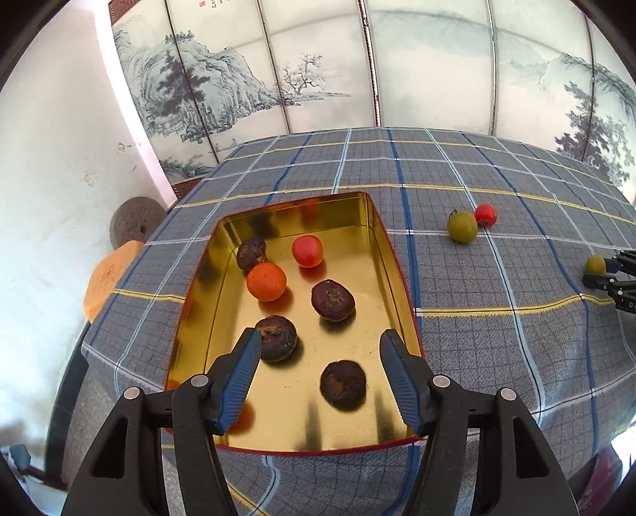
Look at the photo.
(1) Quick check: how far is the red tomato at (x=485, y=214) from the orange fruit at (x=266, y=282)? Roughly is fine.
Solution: approx. 10 in
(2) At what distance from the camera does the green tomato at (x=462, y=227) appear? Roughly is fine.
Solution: approx. 9 in
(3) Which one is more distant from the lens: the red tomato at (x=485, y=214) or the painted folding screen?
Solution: the painted folding screen
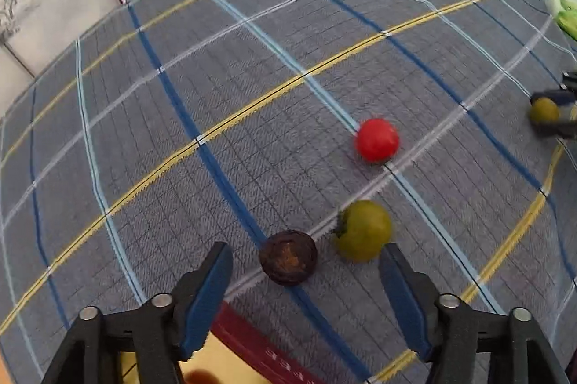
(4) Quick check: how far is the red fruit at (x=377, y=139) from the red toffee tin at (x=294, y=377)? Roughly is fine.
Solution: approx. 6 in
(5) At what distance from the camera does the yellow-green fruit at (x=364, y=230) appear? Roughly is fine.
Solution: approx. 6 in
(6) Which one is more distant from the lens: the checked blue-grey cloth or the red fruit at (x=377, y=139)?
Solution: the checked blue-grey cloth
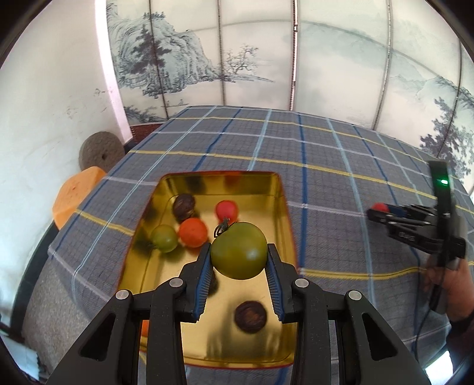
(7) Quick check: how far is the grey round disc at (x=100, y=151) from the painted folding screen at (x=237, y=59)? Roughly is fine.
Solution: approx. 50 in
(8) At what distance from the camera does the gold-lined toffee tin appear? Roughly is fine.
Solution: approx. 9 in
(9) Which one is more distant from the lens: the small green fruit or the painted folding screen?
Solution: the painted folding screen
